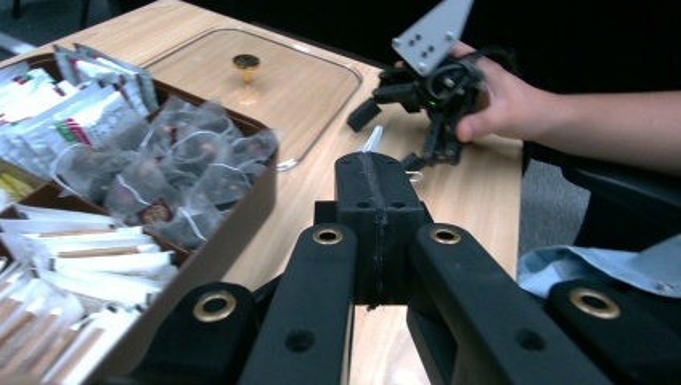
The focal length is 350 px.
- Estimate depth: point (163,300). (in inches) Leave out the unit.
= 7.7
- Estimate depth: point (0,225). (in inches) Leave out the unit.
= 8.5
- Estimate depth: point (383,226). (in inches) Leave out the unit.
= 3.5
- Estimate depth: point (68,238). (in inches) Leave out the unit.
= 8.3
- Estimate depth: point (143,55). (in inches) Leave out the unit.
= 17.7
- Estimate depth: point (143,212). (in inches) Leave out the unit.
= 8.8
